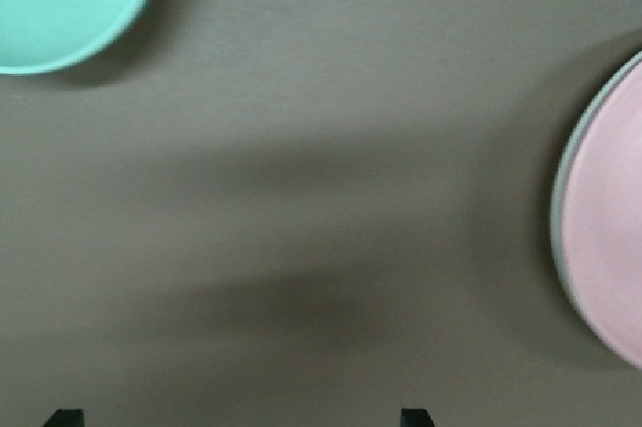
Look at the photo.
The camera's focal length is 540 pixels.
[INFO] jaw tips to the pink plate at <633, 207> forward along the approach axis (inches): 5.2
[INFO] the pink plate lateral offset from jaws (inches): right: 8.1
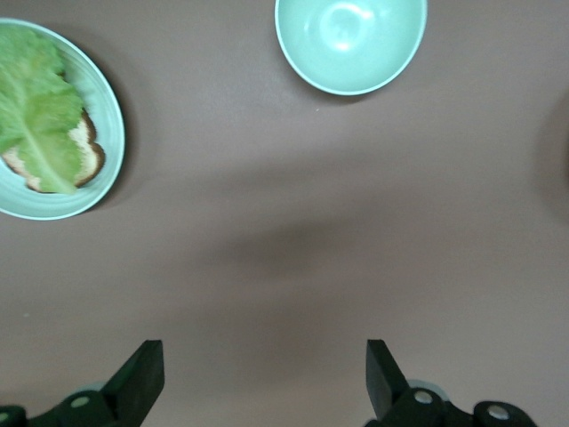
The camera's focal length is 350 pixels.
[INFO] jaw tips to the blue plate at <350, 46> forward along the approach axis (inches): 7.9
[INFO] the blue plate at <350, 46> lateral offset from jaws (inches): right: 2.9
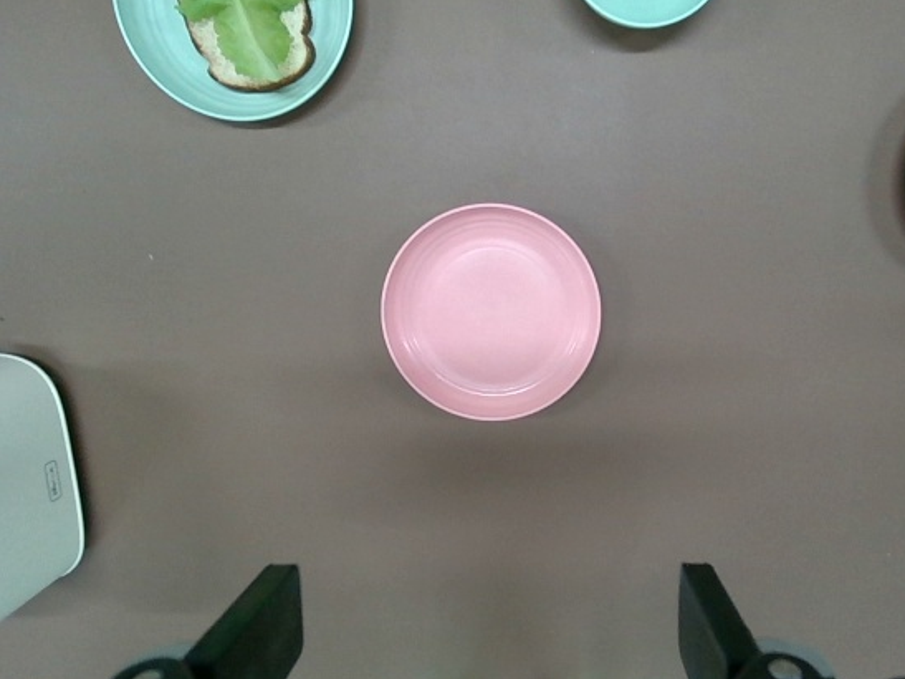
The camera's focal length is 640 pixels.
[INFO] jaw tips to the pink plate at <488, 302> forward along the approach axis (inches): 17.3
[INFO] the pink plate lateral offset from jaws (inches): left: 1.2
